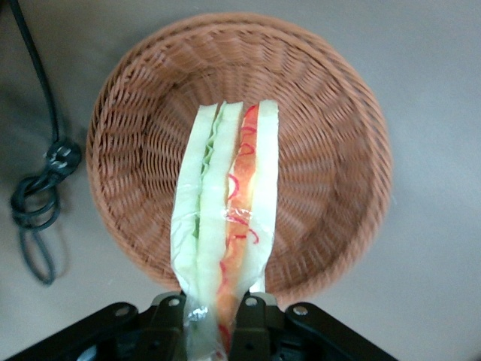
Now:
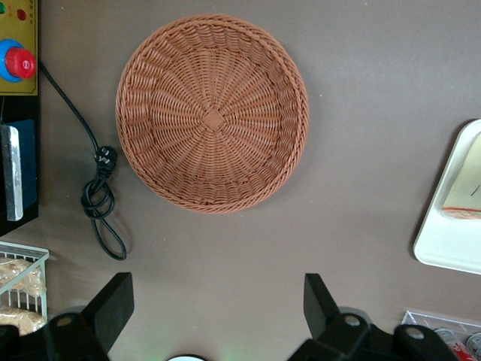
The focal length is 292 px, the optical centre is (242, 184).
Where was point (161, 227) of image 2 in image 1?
[112, 266]
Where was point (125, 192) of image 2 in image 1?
[77, 207]
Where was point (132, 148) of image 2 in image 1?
[101, 169]
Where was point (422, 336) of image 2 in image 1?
on the gripper
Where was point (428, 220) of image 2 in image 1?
out of view
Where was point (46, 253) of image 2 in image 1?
out of view
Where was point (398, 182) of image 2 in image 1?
[435, 337]
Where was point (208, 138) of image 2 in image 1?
hidden
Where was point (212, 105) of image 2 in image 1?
hidden
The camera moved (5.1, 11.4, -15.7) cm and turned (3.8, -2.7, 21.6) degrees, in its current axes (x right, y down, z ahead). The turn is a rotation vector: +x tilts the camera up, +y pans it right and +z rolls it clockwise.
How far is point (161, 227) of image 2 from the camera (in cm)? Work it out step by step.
Same point in image 1: (112, 266)
Lens distortion: small
Without the rotation = (112, 266) rotated by (-3.8, 2.7, -21.6) degrees = (168, 326)
Shift in y = 326 - 227 = 99 px
Pixels from centre = 326 - 184 = 142 px
Depth = (focal length * move down - pixels from centre * move ahead) / shift = (292 * 11.4 - 142 * (-15.7)) / 99 = (3328.8 - (-2229.4)) / 99 = 5558.2 / 99 = 56.1 cm
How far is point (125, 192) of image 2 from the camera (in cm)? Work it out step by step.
Same point in image 1: (77, 207)
Lens distortion: small
Without the rotation = (77, 207) rotated by (-3.8, 2.7, -21.6) degrees = (115, 282)
Shift in y = 282 - 192 = 90 px
Pixels from centre = 282 - 184 = 98 px
Depth = (focal length * move down - pixels from centre * move ahead) / shift = (292 * 11.4 - 98 * (-15.7)) / 90 = (3328.8 - (-1538.6)) / 90 = 4867.4 / 90 = 54.1 cm
